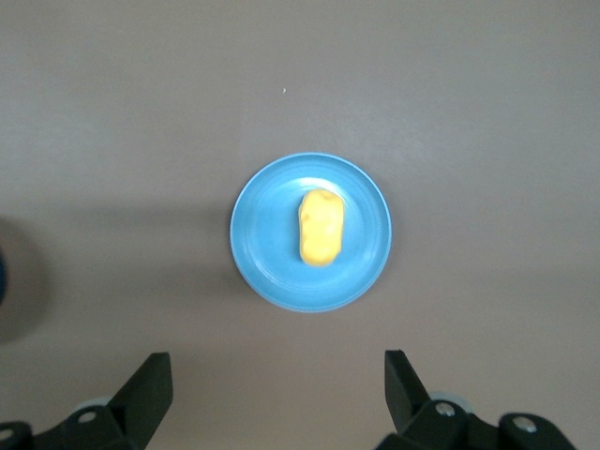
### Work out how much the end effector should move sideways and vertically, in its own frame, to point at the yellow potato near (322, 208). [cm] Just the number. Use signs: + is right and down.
+3.6, -5.0

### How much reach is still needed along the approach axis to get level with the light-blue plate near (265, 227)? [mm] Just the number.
306

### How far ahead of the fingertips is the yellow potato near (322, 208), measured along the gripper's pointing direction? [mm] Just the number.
271

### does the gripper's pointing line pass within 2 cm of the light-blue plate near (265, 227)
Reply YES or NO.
NO

